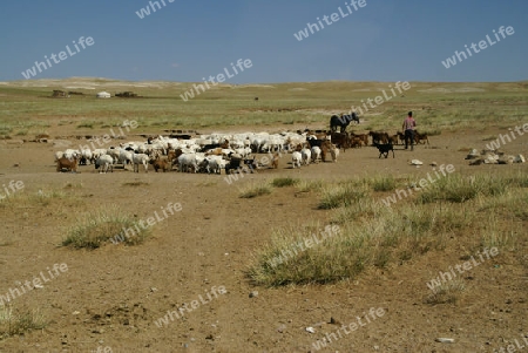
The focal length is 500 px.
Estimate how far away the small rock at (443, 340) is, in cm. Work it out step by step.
Edges: (435, 339), (454, 340)
True span ≈ 18.6 cm
Span in pixels = √((454 − 435)² + (340 − 339)²) = 19 px
Depth = focal length × true span ÷ span in pixels = 500 × 18.6 ÷ 19 = 489.5 cm
